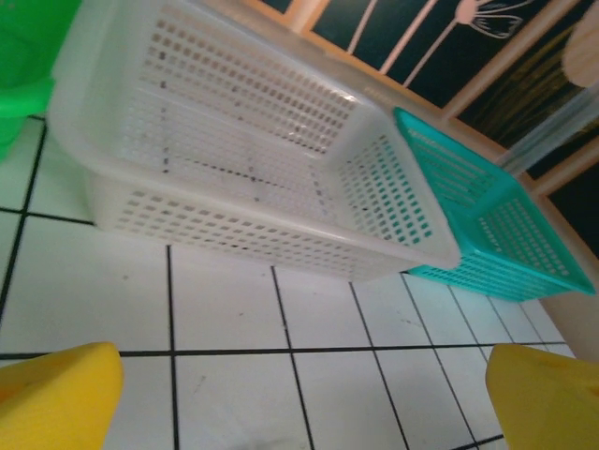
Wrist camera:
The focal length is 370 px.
(1) To center the green basket at (34, 25) on the gripper's axis, what sideways and vertical motion is required? Measure in mm. Roughly is fine.
Solution: Slide 250 millimeters left and 88 millimeters up.
(2) How far apart sideways are the gripper tips and the white basket at (215, 140), and in what direction? Measure in mm. Roughly is fine.
Solution: Should be 96 millimeters left.
(3) How far ahead, along the approach direction, is the green basket at (34, 25) from the gripper fingers? Measure in mm. Roughly is fine.
Solution: 321 millimeters more.
